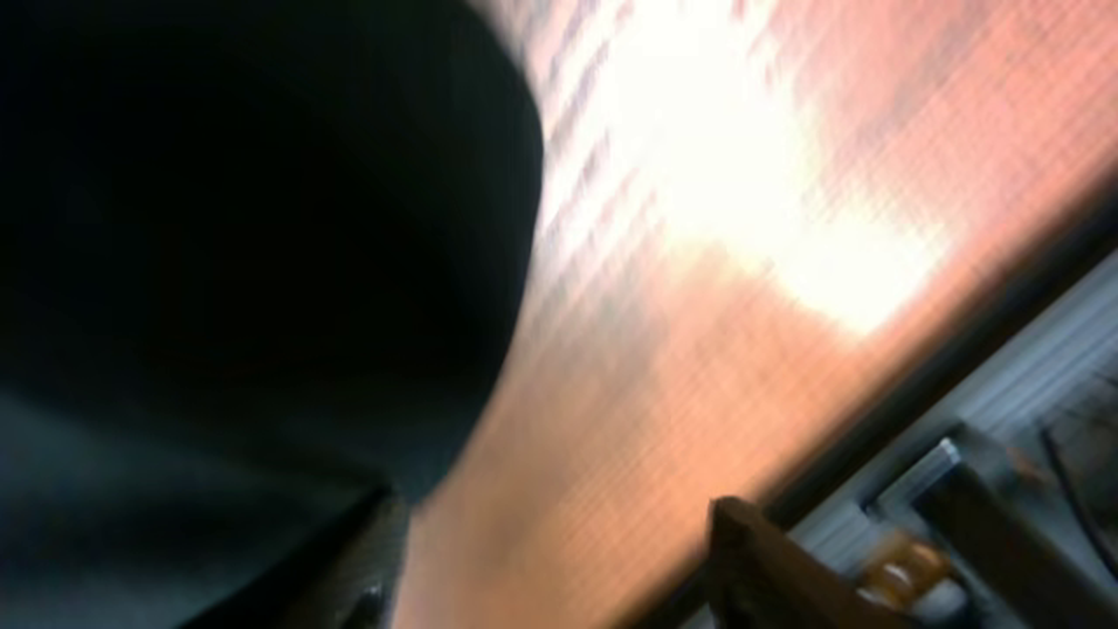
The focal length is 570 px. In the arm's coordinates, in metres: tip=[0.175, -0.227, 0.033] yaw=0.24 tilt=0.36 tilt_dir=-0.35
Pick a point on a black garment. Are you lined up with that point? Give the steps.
Black garment: at (273, 154)
Where the gripper would land: (500, 354)
Error right in the image: about -0.034 m
Error up in the image: about 0.051 m
Image right, in the arm's axes = (cos(yaw), sin(yaw)) = (cos(0.24), sin(0.24)) = (0.971, 0.238)
Image up, in the arm's axes = (-sin(yaw), cos(yaw)) = (-0.238, 0.971)
Move = error right * image right + error up * image up = -0.034 * (0.971, 0.238) + 0.051 * (-0.238, 0.971) = (-0.045, 0.041) m
New position = tip + move = (0.175, -0.227) + (-0.045, 0.041) = (0.130, -0.186) m
Distance to move = sqrt((-0.045)^2 + 0.041^2) = 0.061 m
Lined up (within 0.02 m)? 0.061 >= 0.02, so no
